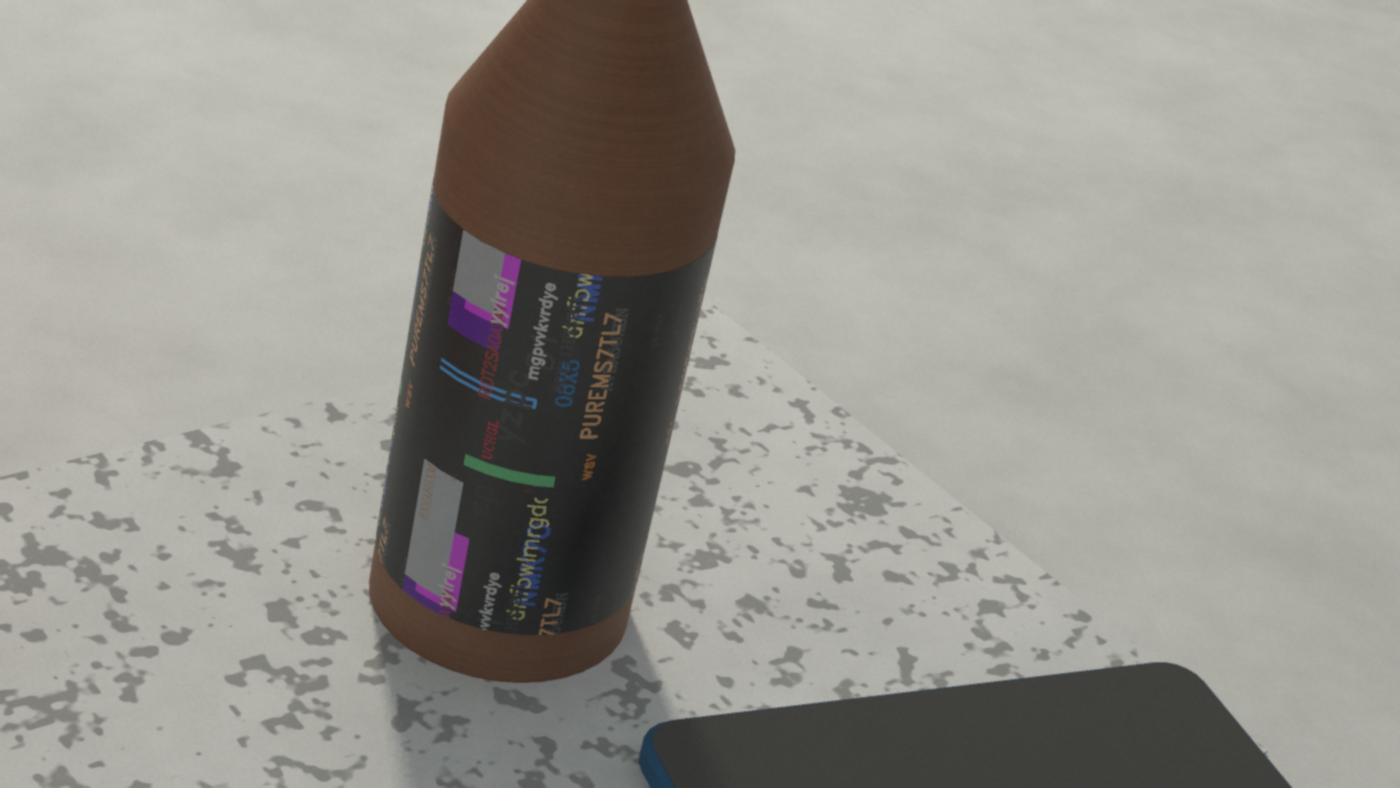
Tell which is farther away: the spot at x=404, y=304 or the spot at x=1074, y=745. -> the spot at x=404, y=304
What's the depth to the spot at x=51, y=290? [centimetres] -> 71.1 cm
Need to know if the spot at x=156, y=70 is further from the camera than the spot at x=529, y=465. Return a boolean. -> true
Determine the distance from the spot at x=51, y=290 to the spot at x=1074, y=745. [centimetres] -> 31.8 cm
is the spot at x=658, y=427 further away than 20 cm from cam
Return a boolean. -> true
